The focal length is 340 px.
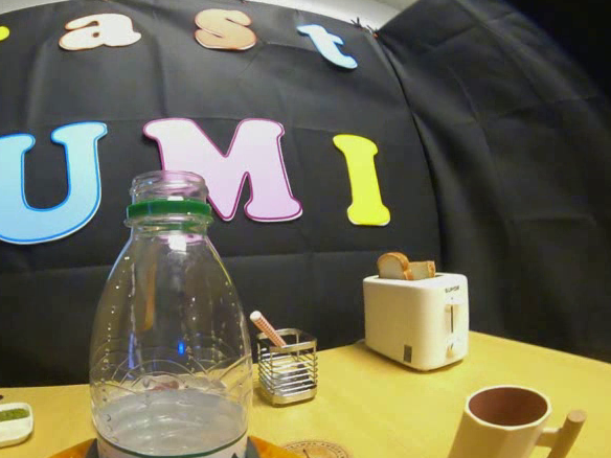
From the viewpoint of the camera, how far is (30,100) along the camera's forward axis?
22.48 inches

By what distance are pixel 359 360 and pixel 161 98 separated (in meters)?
0.783

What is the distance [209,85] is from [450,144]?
80.1 cm

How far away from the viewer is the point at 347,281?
2.799 feet

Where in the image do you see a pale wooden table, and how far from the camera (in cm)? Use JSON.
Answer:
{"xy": [389, 403], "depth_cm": 41.7}

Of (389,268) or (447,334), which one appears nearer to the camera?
(447,334)

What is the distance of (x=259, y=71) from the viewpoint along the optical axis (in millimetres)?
889

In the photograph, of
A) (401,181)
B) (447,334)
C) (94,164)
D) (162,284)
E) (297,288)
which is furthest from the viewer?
(401,181)

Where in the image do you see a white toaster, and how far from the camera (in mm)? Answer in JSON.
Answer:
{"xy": [416, 319], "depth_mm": 548}

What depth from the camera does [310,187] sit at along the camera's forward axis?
2.803 ft

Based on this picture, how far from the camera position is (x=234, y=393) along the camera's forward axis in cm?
9.8

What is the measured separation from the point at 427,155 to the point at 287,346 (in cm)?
98.5

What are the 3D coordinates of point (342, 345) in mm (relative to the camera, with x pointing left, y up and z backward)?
(-105, -319, -810)

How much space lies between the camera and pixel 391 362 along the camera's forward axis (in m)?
0.593

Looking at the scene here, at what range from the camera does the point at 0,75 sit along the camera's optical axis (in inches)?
21.36

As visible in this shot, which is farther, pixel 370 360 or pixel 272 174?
pixel 272 174

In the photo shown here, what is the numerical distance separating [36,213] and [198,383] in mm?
665

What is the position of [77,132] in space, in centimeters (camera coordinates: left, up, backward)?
(45.8, 27.4, -60.7)

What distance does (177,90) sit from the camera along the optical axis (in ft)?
2.457
